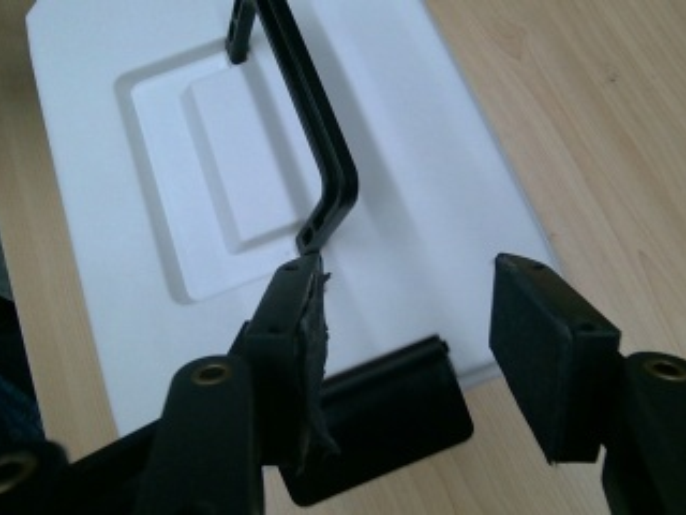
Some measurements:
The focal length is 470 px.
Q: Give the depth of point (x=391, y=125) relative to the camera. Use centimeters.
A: Roughly 19.3 centimeters
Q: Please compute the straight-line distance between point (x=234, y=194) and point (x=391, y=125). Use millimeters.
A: Roughly 71 millimeters
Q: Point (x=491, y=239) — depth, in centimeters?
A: Roughly 17.7 centimeters
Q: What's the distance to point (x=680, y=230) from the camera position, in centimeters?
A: Roughly 31.0 centimeters
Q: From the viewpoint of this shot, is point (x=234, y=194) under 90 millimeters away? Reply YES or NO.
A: NO
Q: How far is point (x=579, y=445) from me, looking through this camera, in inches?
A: Roughly 2.8 inches
